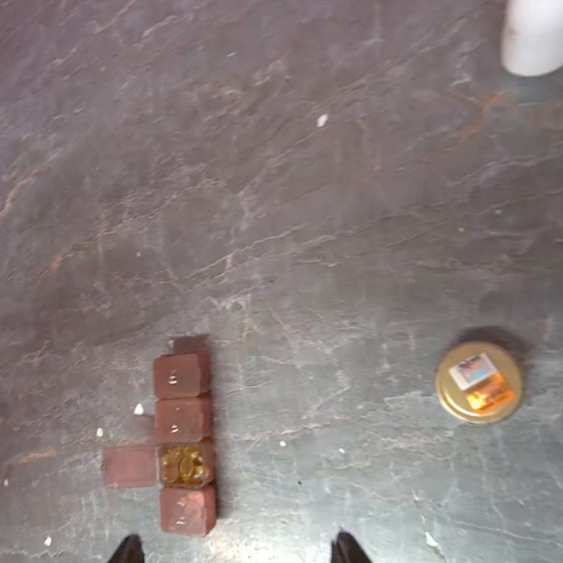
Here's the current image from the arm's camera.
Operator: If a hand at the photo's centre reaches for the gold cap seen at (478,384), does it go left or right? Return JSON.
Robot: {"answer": "right"}
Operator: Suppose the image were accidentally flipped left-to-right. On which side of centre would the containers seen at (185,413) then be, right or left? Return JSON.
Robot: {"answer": "right"}
